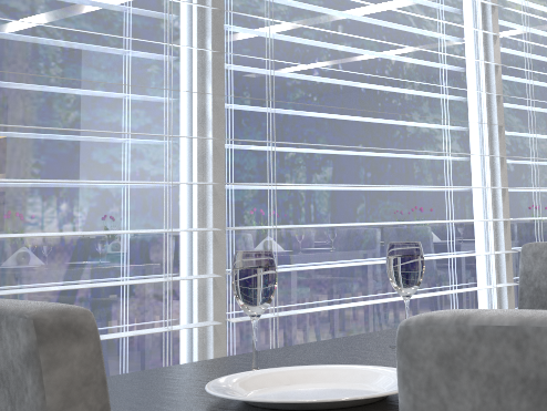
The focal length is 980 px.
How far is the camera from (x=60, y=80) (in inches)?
111

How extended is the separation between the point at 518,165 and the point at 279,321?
176 centimetres

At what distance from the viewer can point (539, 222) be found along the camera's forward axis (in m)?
4.77

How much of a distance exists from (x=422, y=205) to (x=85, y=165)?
166 cm

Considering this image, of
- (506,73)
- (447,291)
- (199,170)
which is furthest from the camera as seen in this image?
(506,73)

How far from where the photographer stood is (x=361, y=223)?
12.0 ft

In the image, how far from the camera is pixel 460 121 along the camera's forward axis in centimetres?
430

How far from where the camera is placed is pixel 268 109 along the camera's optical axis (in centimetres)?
343

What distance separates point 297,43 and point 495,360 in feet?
10.4

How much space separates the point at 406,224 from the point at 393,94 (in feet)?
1.72

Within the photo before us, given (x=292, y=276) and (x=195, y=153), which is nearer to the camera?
(x=195, y=153)

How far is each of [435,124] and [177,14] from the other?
1.46m

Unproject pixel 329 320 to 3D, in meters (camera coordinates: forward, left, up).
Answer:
(3.63, -0.20, -0.41)

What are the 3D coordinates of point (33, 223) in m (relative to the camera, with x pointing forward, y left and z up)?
(2.76, 0.65, -0.04)

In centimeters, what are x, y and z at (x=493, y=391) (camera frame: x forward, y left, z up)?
(44, -10, -8)

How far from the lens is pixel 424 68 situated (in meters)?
4.12

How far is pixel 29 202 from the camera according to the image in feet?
9.03

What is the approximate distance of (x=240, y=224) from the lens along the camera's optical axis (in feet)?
10.9

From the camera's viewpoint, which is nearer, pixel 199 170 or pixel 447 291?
pixel 199 170

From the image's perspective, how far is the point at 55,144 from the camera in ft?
9.23

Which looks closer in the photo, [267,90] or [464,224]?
[267,90]

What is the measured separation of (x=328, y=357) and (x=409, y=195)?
109 inches

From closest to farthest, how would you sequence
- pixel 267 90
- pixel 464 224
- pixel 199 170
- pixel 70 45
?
pixel 70 45 < pixel 199 170 < pixel 267 90 < pixel 464 224
